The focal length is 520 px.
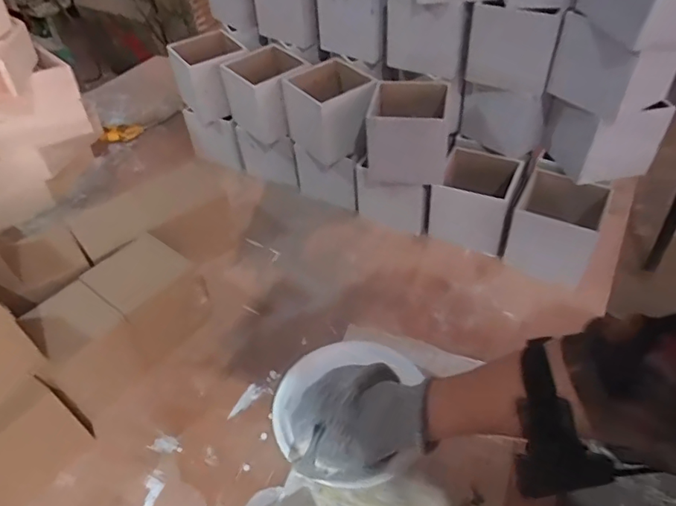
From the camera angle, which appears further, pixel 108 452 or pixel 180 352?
pixel 180 352

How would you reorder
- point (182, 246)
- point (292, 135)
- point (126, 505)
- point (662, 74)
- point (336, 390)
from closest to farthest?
point (336, 390), point (126, 505), point (662, 74), point (182, 246), point (292, 135)

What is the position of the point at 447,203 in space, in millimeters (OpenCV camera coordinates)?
(161, -73, 760)

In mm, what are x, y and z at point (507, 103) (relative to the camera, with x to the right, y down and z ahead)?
(250, -221, 761)

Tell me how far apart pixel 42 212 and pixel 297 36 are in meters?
0.560

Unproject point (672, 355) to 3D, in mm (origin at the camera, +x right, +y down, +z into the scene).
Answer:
(211, 64, 325)

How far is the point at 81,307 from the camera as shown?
24.91 inches

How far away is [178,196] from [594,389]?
1.978ft

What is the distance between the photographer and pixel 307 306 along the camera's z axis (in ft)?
2.510

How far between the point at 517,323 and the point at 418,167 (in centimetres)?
26.1

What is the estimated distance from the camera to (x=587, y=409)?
0.358m

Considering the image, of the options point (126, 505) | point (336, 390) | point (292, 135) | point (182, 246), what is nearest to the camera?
point (336, 390)

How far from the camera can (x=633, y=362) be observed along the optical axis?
34.0cm

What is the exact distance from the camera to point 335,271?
806mm

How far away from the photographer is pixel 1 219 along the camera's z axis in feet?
2.968

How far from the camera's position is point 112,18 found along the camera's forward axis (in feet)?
8.115

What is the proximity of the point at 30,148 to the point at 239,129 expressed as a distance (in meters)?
0.350

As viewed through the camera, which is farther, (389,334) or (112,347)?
(389,334)

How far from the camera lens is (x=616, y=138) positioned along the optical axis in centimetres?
70.8

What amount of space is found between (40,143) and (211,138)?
0.286 meters

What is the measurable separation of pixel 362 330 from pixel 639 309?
1.196m

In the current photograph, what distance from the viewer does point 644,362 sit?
13.21 inches

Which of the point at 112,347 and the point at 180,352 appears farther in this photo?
the point at 180,352
